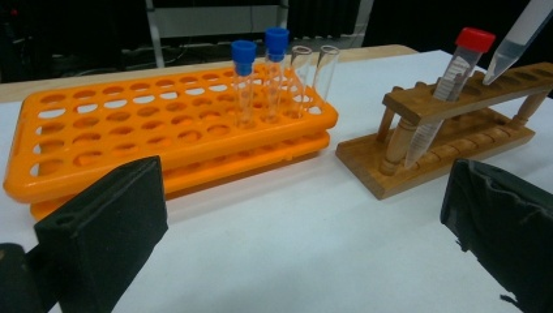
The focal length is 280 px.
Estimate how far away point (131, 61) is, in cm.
183.7
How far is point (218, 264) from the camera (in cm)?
18.8
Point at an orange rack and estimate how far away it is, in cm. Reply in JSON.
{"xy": [90, 127], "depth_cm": 21.1}
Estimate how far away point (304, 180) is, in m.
0.26
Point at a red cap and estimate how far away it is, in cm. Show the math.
Location: (475, 39)
Edge pixels: (459, 34), (490, 44)
Span in pixels = √((490 - 459)² + (44 - 34)²) = 33 px
True span ≈ 2.1 cm
Distance from the camera = focal length × true span / span in pixels = 280 × 2.1 / 33 = 17.8 cm
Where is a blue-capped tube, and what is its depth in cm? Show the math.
Location: (244, 47)
Edge pixels: (243, 41), (243, 127)
Span in pixels = 127 - 41 = 86 px
True span ≈ 6.4 cm
Distance from the camera = focal length × true span / span in pixels = 280 × 6.4 / 86 = 20.8 cm
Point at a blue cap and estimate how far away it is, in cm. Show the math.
Location: (277, 34)
Edge pixels: (277, 28), (277, 60)
Span in pixels = 60 - 28 = 32 px
True span ≈ 2.2 cm
Distance from the camera = focal length × true span / span in pixels = 280 × 2.2 / 32 = 19.2 cm
